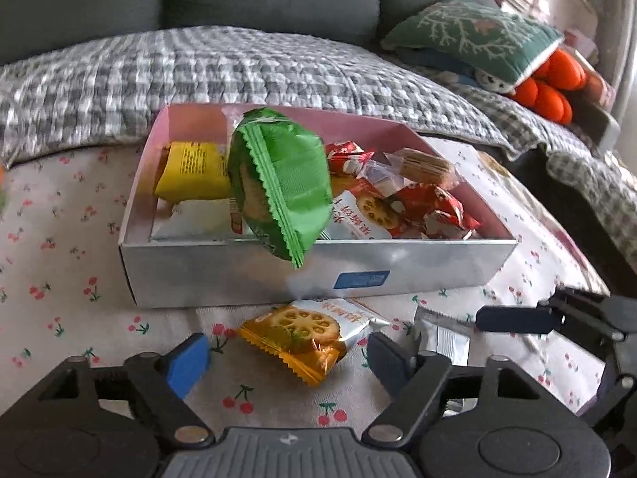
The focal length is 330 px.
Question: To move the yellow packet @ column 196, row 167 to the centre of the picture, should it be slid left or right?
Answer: right

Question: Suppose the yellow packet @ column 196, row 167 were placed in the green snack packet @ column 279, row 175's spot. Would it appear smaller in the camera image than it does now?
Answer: no

